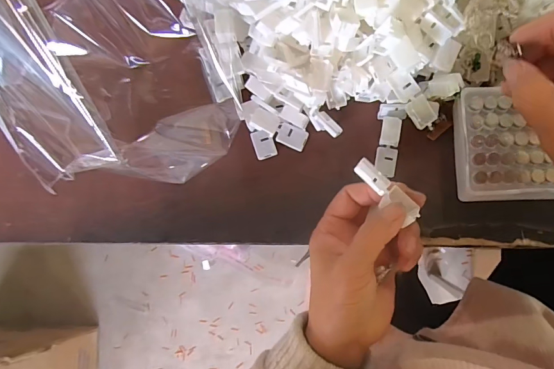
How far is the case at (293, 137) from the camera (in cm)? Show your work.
Opposite edges: (277, 131), (306, 142)
Physical size ≈ 3.0 cm
Size in pixels = sqrt((306 - 277)^2 + (142 - 131)^2) = 31 px
Focal length ≈ 370 px
Distance from the camera = focal length * physical size / size in pixels = 370 * 3.0 / 31 = 35.8 cm
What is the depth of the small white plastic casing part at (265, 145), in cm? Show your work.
Opposite edges: (255, 129), (264, 159)
Physical size ≈ 3.1 cm
Size in pixels = sqrt((264 - 255)^2 + (159 - 129)^2) = 31 px
Distance from the camera = focal length * physical size / size in pixels = 370 * 3.1 / 31 = 37.0 cm
